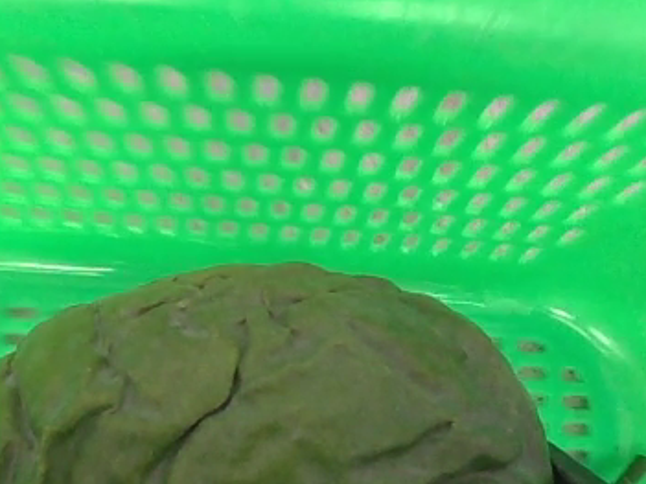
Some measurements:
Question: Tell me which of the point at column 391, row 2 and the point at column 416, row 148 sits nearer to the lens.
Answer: The nearer one is the point at column 391, row 2.

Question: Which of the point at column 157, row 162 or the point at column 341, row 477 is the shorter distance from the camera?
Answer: The closer one is the point at column 341, row 477.

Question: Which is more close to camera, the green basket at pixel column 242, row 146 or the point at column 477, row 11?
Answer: The point at column 477, row 11 is nearer.

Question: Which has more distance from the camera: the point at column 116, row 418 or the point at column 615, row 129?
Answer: My answer is the point at column 615, row 129.

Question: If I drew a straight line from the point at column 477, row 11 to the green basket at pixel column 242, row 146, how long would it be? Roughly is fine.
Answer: Roughly 48 millimeters in a straight line.

